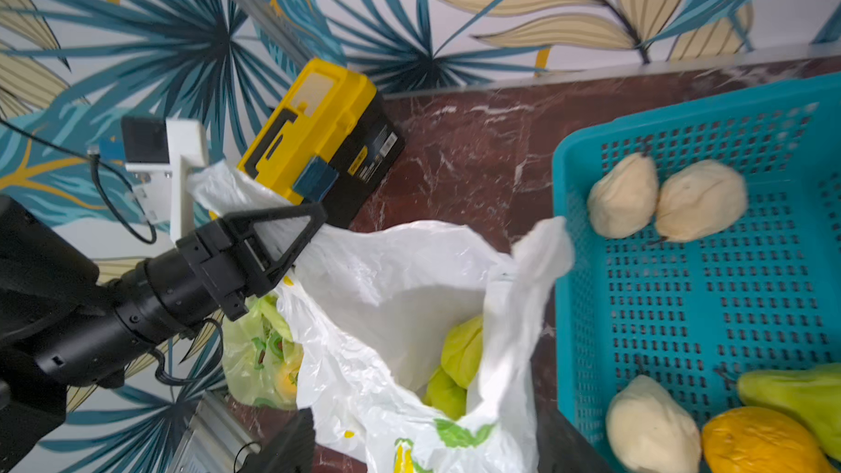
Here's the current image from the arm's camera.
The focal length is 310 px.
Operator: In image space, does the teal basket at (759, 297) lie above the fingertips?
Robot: Yes.
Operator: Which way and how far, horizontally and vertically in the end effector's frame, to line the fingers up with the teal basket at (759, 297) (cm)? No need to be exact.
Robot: Right by 33 cm / down by 9 cm.
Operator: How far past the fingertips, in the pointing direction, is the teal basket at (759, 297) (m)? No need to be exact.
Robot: Roughly 0.20 m.
